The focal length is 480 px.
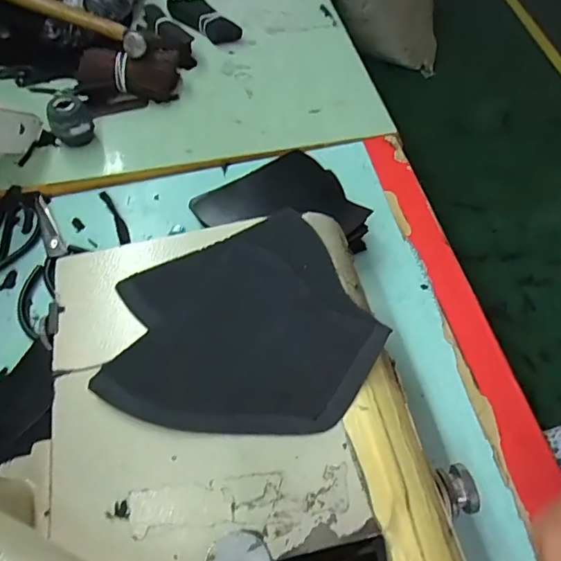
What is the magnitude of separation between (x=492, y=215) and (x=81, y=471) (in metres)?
1.38

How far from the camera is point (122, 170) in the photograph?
0.57m

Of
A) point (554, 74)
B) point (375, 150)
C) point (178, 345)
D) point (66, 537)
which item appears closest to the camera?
point (66, 537)

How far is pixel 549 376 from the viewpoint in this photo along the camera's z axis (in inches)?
46.35

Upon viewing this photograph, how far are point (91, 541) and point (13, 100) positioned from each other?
0.58 m

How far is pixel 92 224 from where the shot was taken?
1.738ft

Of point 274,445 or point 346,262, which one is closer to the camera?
point 274,445

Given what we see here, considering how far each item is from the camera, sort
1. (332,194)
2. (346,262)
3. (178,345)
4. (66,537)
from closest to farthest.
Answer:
1. (66,537)
2. (178,345)
3. (346,262)
4. (332,194)

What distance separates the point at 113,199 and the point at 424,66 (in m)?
1.44

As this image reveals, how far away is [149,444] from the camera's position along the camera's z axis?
277mm

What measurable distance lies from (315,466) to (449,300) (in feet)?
0.91

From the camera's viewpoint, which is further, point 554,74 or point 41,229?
point 554,74

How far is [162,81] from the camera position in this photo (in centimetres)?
60.4

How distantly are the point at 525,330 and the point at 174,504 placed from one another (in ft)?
3.89

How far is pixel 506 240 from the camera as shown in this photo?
1.35 meters

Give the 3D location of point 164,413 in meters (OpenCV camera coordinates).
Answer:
(-0.068, 0.078, 0.283)

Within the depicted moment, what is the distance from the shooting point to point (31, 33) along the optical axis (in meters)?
0.64

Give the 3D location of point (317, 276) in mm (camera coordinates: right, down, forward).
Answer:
(25, -3, 326)

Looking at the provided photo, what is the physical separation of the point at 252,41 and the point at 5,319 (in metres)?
0.48

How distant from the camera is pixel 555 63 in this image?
5.057ft

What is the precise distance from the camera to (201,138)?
572mm

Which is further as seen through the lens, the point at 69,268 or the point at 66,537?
the point at 69,268

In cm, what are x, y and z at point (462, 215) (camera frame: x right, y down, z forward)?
(53.4, -19.0, 141.1)
